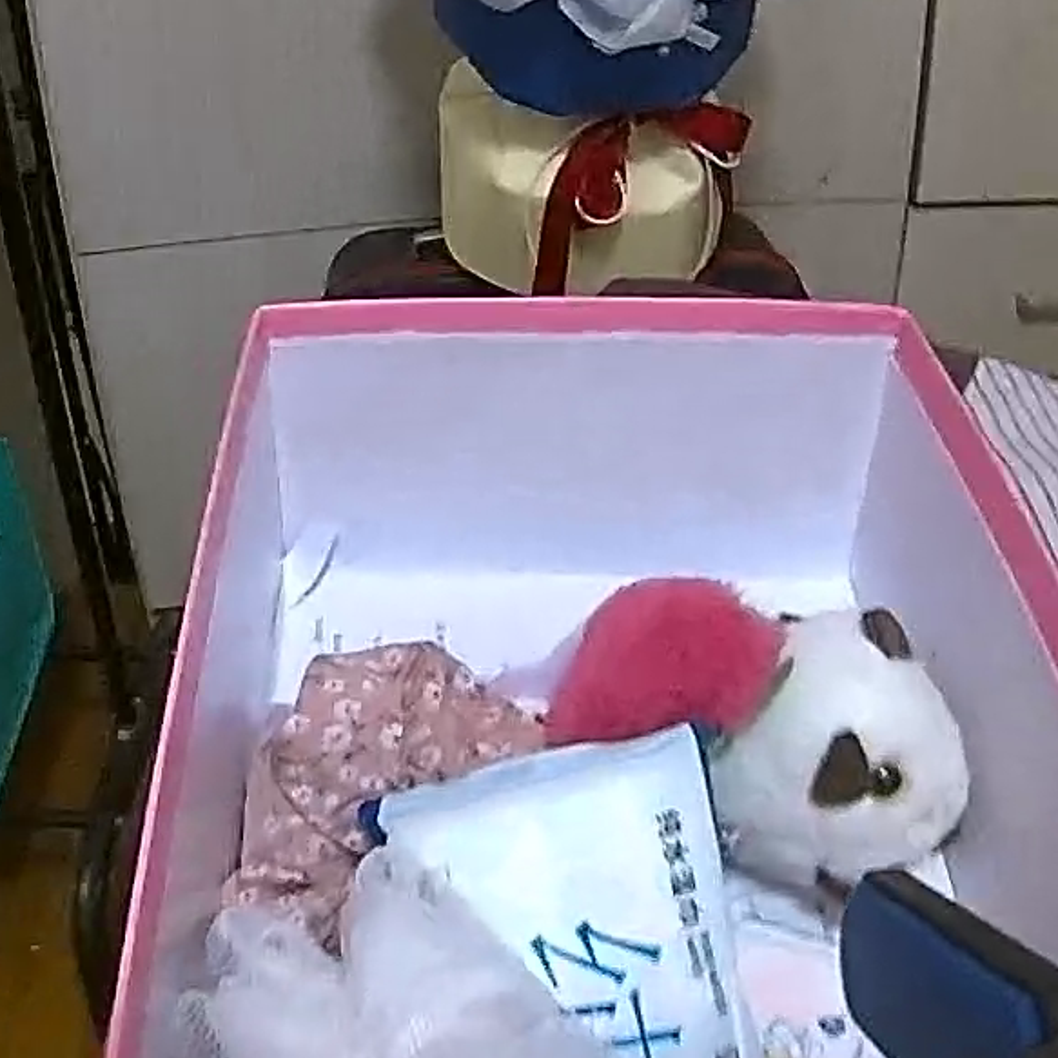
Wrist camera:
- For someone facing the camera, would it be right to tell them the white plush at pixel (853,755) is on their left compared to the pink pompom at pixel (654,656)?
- yes
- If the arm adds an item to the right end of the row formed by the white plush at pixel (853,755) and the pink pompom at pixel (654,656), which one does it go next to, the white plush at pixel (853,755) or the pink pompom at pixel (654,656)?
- the white plush
